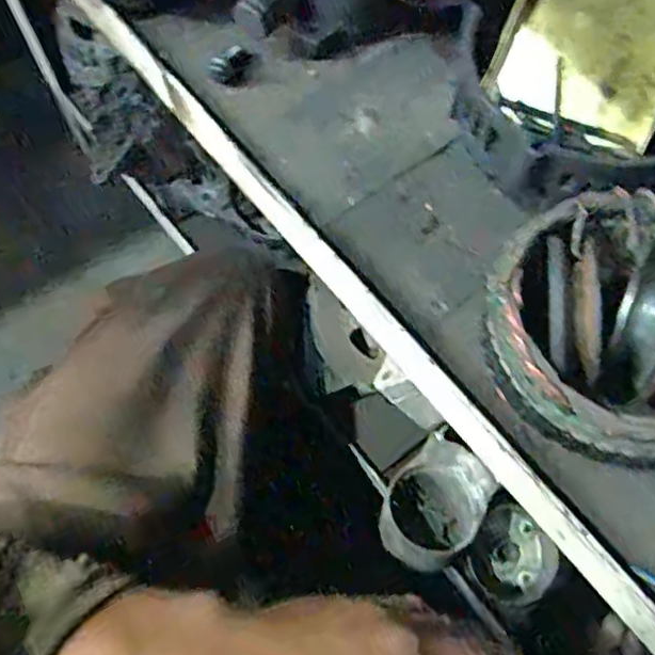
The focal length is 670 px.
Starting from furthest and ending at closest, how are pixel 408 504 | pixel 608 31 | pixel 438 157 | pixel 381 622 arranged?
1. pixel 408 504
2. pixel 438 157
3. pixel 608 31
4. pixel 381 622

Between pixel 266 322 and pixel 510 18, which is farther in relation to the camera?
pixel 266 322

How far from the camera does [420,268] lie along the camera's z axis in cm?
38.8

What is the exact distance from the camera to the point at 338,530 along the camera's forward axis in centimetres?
65.1

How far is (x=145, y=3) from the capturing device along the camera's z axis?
0.454 metres

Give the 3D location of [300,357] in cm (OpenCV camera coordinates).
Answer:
(-2.7, 3.0, 68.0)

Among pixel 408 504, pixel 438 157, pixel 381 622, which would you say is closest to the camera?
pixel 381 622

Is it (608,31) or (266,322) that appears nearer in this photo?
(608,31)

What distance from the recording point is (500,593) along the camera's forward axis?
617mm

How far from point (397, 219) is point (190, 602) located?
23.3cm

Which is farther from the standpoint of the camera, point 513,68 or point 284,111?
point 284,111

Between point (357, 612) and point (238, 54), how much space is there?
1.149ft

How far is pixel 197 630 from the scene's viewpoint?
29.3 centimetres

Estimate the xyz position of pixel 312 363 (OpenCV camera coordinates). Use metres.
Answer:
(-0.015, 0.035, 0.678)

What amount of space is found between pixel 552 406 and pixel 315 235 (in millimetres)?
161

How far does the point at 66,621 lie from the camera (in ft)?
0.953

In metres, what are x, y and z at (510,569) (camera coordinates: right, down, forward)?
(0.169, 0.223, 0.621)

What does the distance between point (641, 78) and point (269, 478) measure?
486 mm

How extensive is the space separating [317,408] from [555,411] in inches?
15.48

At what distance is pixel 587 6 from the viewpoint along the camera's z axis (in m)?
0.362

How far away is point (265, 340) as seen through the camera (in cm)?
68.2

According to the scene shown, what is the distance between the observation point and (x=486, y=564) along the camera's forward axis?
2.070ft

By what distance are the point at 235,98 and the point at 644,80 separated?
0.260 metres
